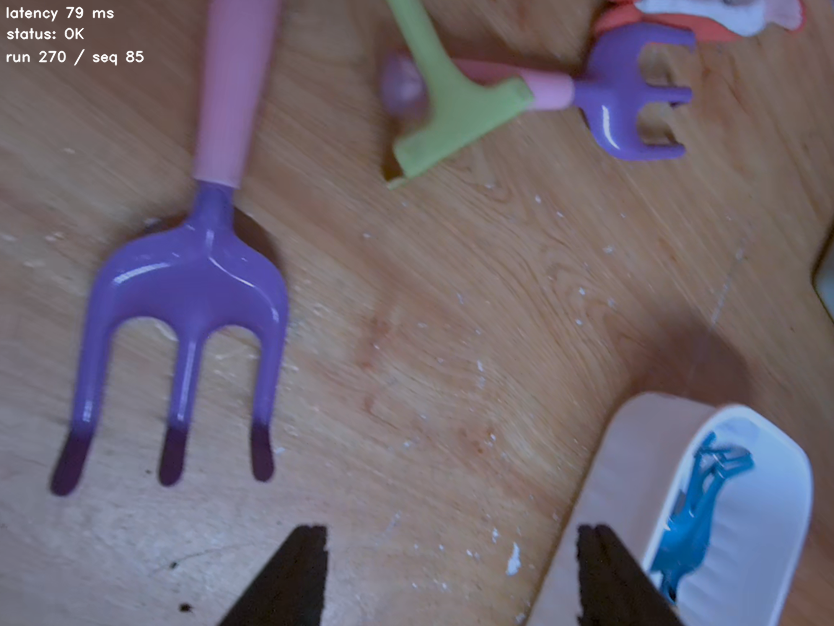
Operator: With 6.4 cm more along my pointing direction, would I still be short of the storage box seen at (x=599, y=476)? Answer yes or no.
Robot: yes
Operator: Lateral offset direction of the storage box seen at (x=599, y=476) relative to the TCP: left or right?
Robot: right
